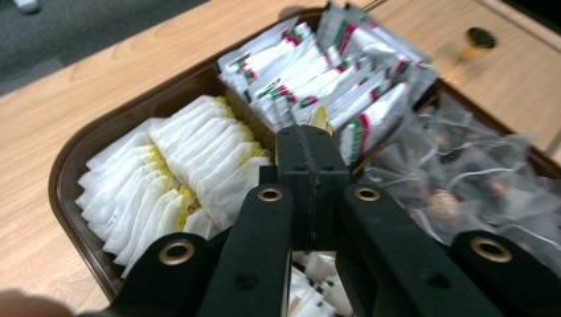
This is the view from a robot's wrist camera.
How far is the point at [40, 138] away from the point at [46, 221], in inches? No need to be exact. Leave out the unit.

3

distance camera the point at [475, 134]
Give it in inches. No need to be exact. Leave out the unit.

8

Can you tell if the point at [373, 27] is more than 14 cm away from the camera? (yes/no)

Yes.

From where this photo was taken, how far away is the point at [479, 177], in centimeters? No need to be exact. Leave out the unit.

18

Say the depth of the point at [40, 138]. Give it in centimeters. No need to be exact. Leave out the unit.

23

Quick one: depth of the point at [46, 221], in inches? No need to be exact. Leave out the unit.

8

